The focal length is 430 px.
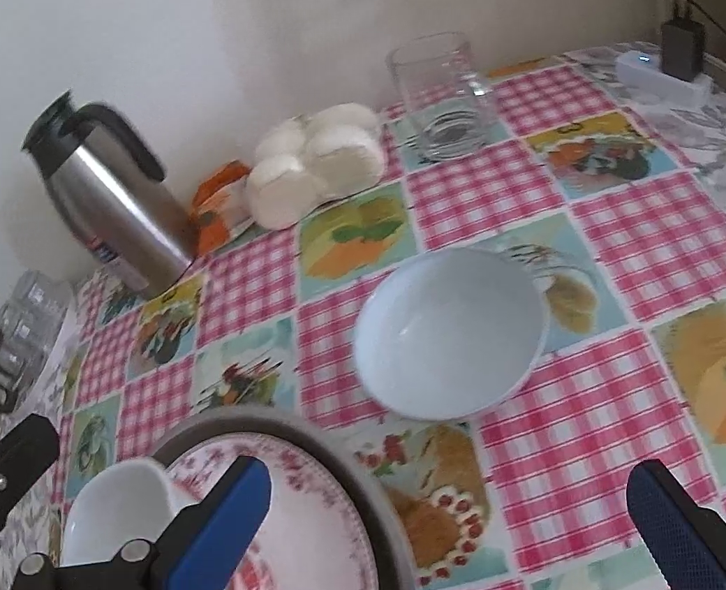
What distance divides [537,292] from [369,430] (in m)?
0.14

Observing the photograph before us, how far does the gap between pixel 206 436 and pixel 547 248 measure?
279 mm

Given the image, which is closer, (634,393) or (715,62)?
(634,393)

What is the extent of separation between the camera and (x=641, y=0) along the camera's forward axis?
0.44 metres

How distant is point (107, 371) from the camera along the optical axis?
0.47 metres

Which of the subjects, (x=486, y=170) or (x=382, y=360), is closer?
(x=382, y=360)

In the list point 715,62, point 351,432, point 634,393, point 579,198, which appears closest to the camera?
point 634,393

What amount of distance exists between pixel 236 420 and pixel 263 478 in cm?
16.2

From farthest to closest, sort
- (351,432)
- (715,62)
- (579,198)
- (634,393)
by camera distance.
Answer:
(715,62) → (579,198) → (351,432) → (634,393)

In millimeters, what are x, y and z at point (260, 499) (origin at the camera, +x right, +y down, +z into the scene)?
(-29, 52, 102)

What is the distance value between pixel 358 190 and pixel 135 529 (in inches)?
14.25

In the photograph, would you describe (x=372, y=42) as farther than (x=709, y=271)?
Yes

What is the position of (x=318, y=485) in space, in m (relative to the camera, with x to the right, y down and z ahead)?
(-0.028, 0.104, 0.222)

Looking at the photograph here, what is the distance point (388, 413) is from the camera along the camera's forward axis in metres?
0.28

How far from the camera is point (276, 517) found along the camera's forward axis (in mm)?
236

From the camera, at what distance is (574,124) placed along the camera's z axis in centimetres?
38.0

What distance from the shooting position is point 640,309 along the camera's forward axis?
0.24m

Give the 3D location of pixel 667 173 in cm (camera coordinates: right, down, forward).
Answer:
(25.7, -11.4, 29.3)

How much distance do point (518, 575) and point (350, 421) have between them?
152 millimetres

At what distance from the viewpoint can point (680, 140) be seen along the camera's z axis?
313 mm

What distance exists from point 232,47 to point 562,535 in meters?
0.63

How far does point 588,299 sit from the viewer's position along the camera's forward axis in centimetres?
26.5

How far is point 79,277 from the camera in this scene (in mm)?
697
